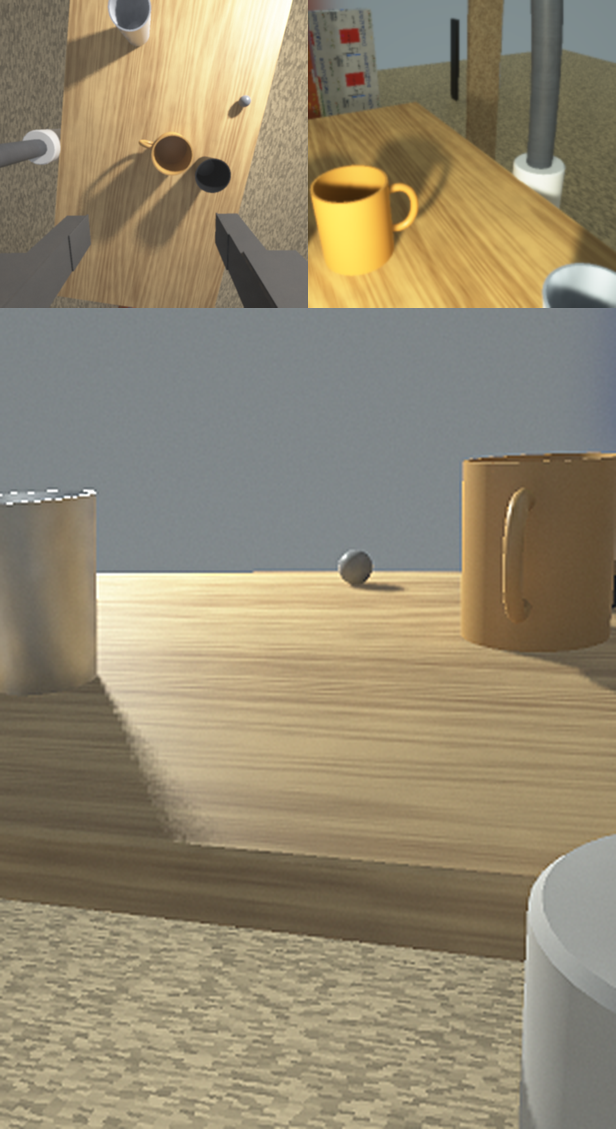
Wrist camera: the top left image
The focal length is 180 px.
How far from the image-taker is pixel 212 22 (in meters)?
0.422

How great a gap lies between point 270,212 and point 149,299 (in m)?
1.332

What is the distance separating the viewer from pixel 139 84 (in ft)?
1.498

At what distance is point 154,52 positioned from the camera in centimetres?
44.2

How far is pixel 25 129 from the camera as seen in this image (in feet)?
4.840

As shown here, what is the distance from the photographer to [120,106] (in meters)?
0.469

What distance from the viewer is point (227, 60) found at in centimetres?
43.3

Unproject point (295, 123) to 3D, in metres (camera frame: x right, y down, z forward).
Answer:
(1.081, -0.233, 1.330)

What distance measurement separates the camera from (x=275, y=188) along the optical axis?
142.4 centimetres

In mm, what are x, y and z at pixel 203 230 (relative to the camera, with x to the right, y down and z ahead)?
(141, 219, 512)

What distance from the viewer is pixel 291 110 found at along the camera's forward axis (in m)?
1.317

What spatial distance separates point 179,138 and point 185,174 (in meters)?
0.099

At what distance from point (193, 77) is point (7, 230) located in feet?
6.547

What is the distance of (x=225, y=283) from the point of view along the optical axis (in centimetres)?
159.9

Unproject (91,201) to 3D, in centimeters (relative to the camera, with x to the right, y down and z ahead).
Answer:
(-17.3, 13.1, 51.8)

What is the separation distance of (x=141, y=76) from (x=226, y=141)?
0.275 metres

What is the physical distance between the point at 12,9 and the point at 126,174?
164.1 centimetres
